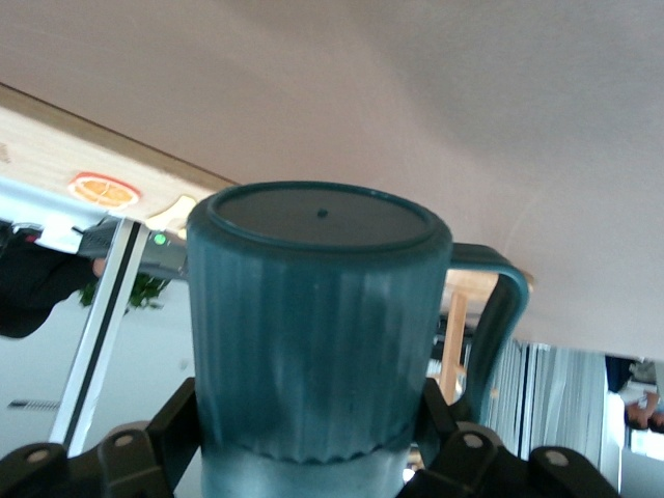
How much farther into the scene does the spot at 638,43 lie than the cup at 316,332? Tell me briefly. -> Looks like 4.7cm.
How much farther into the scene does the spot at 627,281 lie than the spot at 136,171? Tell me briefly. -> Looks like 7.9cm.
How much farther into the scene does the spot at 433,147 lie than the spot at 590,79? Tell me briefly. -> Looks like 7.5cm.
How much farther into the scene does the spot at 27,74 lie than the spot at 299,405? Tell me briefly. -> Looks like 14.7cm.
